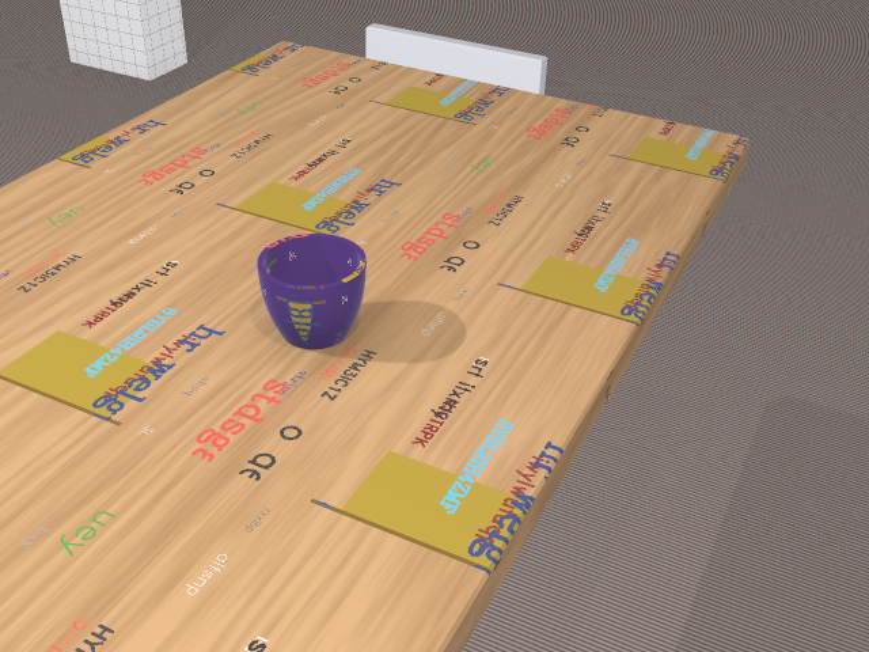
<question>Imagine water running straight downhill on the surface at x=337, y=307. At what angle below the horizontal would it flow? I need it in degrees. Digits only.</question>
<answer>83</answer>
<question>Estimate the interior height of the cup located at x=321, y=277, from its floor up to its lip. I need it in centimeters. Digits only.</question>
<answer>5</answer>
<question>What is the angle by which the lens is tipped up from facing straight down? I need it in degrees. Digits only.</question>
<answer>55</answer>
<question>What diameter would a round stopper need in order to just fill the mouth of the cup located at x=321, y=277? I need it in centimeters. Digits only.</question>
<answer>6</answer>
